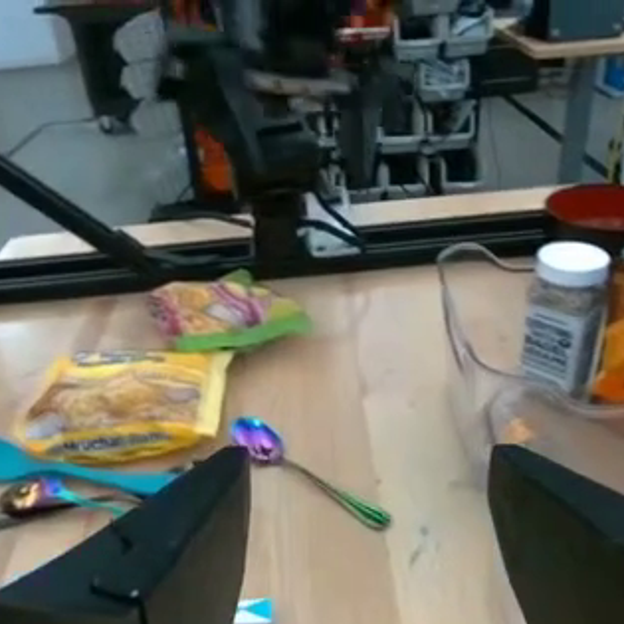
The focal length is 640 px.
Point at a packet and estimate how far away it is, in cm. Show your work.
Pixel: (129, 405)
Edge pixels: (30, 407), (220, 407)
Span in pixels = 220 − 30 = 190 px
True span ≈ 13.8 cm
Depth = focal length × true span ÷ span in pixels = 640 × 13.8 ÷ 190 = 46.5 cm
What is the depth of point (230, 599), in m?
0.091
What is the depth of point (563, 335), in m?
0.435
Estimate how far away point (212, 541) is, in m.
0.080
